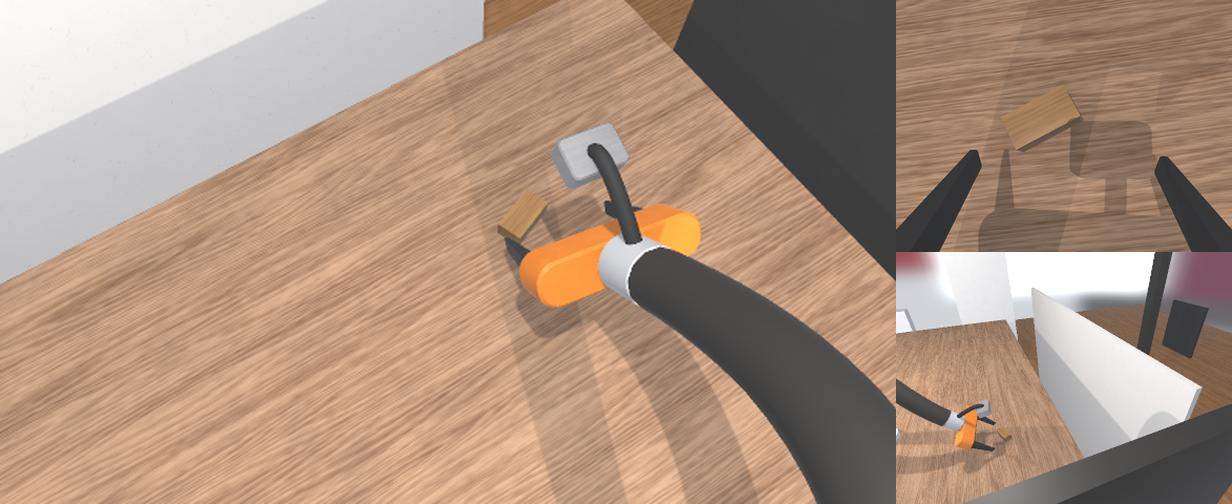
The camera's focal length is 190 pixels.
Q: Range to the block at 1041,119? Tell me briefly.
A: Estimated at 13.9 cm.
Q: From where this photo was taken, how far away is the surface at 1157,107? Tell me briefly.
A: 15.6 cm.
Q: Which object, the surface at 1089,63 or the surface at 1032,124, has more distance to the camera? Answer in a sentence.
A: The surface at 1089,63 is more distant.
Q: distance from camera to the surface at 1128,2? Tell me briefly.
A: Close to 17.7 cm.
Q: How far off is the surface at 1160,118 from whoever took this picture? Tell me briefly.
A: About 15.4 cm.
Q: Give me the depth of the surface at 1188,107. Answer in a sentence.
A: I'd say 15.4 cm.
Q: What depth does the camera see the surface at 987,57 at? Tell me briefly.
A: 17.6 cm or so.
